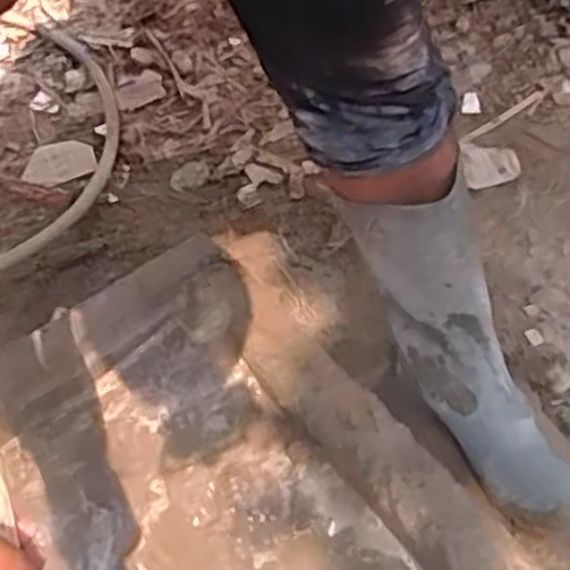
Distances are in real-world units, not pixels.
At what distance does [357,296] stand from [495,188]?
25.5cm

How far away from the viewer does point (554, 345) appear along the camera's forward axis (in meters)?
0.992

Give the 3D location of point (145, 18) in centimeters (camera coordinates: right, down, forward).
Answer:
(-23.9, -45.6, 137.5)

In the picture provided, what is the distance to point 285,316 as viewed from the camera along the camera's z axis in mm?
879

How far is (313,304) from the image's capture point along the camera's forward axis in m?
1.021

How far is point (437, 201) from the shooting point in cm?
69.6

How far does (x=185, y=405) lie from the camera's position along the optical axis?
2.818 ft

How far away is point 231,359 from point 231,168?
415mm

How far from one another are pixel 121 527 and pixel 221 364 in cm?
18.9

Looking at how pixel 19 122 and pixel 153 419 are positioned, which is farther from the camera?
pixel 19 122

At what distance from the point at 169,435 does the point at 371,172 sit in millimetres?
347

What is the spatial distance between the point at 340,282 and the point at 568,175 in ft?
1.175

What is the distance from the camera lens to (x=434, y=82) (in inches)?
25.77

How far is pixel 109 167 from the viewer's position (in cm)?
120.0

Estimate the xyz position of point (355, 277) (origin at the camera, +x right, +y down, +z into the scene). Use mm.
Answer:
(91, -11, 1063)

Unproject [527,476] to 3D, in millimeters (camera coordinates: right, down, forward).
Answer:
(240, 190, 821)

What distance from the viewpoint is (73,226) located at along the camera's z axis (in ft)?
3.729

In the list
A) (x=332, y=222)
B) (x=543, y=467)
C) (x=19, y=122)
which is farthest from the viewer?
(x=19, y=122)

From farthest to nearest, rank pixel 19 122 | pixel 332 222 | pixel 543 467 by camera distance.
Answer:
pixel 19 122, pixel 332 222, pixel 543 467

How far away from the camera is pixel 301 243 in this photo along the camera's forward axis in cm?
109.8

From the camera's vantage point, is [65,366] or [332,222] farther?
[332,222]

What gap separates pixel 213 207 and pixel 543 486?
57.7 centimetres
